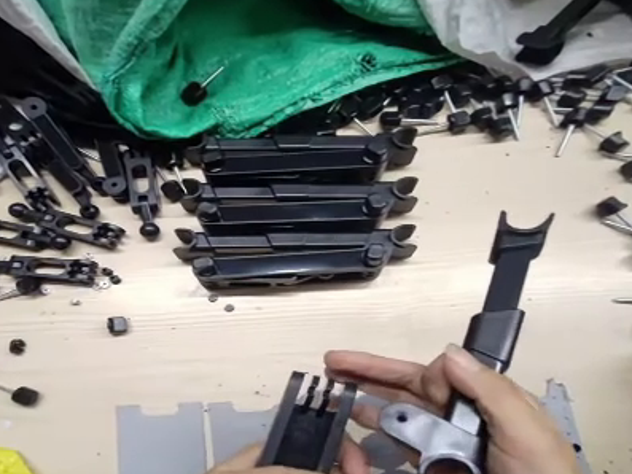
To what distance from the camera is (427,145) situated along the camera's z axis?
1.434 ft

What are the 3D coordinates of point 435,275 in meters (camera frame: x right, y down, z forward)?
(0.085, 0.041, 0.388)

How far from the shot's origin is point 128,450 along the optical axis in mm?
309

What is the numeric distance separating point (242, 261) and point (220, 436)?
166mm

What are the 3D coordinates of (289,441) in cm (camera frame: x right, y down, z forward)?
(-1.2, 13.4, 22.9)

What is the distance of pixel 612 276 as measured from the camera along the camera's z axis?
1.299 ft

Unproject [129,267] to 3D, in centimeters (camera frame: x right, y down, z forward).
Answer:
(-14.6, 3.0, 37.6)

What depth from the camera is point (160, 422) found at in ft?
1.050

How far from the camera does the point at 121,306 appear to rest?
1.184 feet

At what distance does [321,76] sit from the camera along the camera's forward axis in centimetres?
42.1

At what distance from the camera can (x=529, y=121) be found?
448 mm

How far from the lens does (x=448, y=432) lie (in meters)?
0.196

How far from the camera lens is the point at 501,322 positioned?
22.6cm
